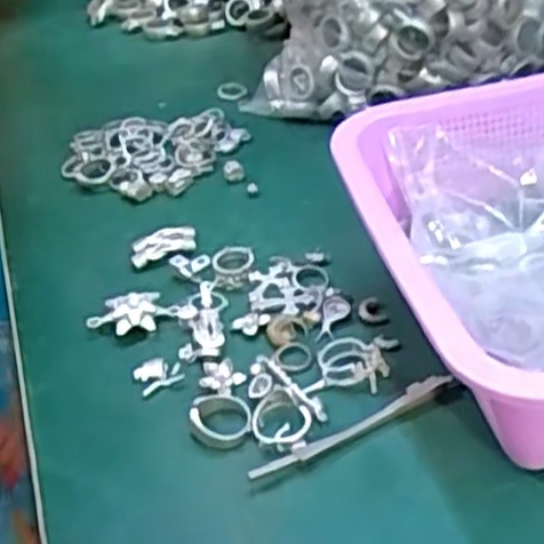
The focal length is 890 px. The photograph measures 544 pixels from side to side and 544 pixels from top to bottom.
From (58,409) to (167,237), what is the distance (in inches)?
5.20

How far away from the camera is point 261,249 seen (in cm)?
51.1

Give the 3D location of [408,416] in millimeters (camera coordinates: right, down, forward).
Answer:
(62, 65, 398)

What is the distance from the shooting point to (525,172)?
462mm

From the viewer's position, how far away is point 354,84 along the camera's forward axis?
0.60 m

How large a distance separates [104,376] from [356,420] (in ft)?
0.41

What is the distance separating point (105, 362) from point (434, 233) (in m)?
0.17

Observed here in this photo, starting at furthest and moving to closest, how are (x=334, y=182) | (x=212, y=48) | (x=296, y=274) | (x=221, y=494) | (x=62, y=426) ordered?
(x=212, y=48) → (x=334, y=182) → (x=296, y=274) → (x=62, y=426) → (x=221, y=494)

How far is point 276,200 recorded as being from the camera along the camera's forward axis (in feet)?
1.81

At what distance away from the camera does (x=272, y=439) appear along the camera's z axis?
1.294 feet

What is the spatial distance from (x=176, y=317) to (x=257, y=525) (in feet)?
0.44

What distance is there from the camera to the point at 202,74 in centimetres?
69.3

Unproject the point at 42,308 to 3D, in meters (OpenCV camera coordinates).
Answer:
(-0.120, 0.019, 0.488)

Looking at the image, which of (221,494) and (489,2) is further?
(489,2)

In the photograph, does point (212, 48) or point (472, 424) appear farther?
point (212, 48)

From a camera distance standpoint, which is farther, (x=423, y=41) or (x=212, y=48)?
(x=212, y=48)

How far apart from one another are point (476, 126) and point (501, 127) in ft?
0.05

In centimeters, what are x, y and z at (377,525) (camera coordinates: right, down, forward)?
(4.3, 10.1, 35.6)

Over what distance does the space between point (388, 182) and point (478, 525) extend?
0.19 meters

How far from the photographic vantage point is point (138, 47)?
31.08 inches

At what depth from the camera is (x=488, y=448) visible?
0.38 meters

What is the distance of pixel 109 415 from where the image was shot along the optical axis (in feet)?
1.39

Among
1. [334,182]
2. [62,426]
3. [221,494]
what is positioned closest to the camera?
[221,494]
